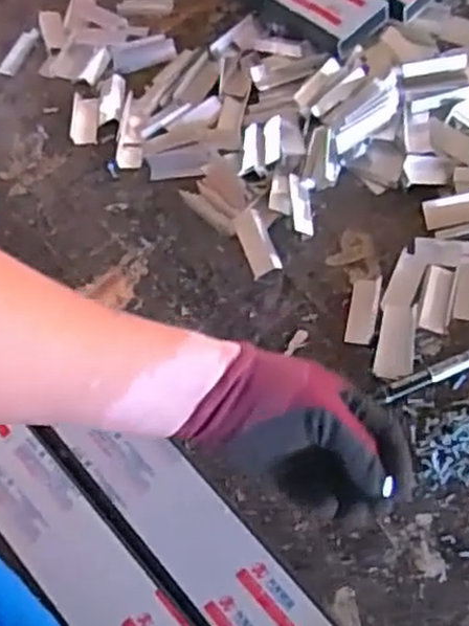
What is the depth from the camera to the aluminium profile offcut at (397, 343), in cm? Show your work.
Edge pixels: (398, 305), (391, 379)
Physical span across the line of sight ≈ 7.1 cm
Span in pixels = √((398 − 391)² + (379 − 305)²) = 74 px
Focal length ≈ 760 px
Depth = focal length × physical span / span in pixels = 760 × 7.1 / 74 = 72.9 cm
